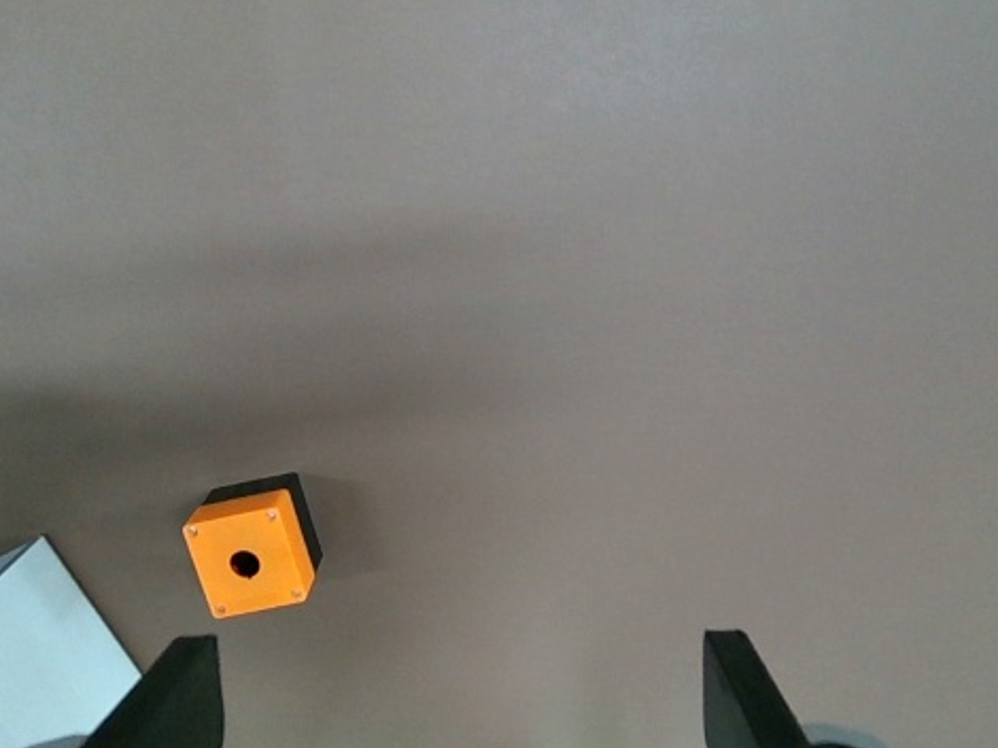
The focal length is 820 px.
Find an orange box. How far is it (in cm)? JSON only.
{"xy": [253, 549], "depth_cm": 59.6}
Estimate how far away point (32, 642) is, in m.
0.591
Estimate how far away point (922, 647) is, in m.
0.702
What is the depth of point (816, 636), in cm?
69.7
